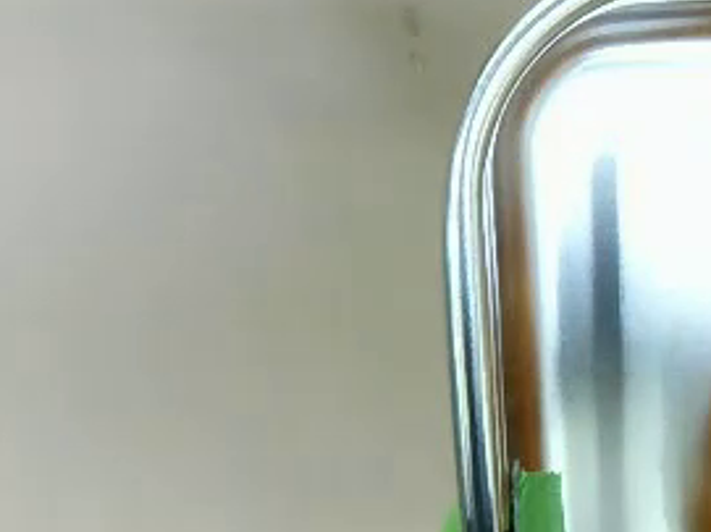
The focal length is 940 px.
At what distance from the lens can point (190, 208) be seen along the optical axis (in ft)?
1.081

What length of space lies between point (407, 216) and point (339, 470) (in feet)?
0.324

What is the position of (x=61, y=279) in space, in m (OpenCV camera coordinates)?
(-0.107, 0.004, 0.335)

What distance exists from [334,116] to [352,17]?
3.5 centimetres

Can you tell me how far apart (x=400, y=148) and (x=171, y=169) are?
0.262 feet

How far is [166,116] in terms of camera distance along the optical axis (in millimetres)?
324

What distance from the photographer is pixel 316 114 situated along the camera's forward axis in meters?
0.322

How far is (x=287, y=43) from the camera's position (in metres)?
0.318

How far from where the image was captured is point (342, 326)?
33.7 cm

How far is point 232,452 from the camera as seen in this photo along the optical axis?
347mm

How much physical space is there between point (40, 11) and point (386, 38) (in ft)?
0.404

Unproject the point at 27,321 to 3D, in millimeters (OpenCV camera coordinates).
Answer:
(-122, 20, 338)

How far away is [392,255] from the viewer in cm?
33.2

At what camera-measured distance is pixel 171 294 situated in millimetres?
336
